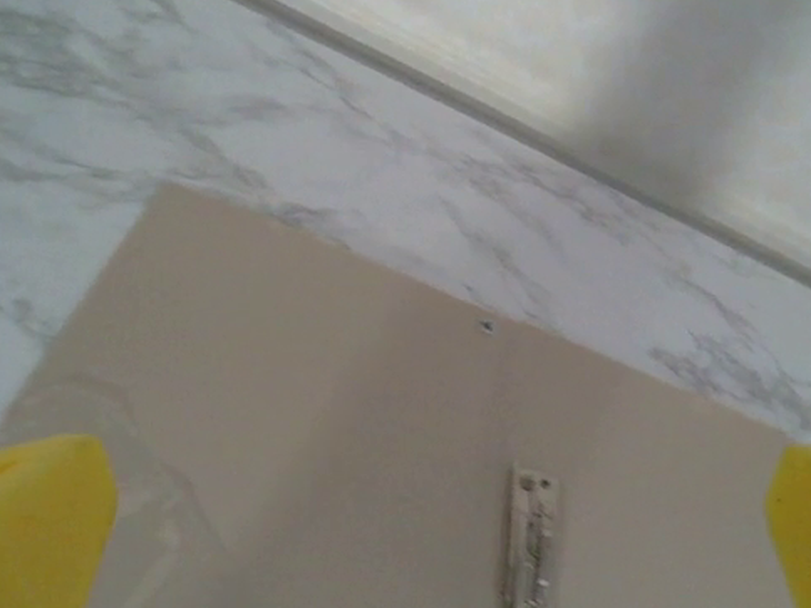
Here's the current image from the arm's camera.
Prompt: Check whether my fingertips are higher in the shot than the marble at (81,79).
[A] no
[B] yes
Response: A

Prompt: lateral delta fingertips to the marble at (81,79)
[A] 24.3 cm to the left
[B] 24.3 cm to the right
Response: A

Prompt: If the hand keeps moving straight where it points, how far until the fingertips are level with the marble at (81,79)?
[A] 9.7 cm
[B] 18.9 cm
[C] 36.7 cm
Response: C

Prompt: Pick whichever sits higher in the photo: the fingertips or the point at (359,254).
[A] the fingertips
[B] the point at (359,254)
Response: B

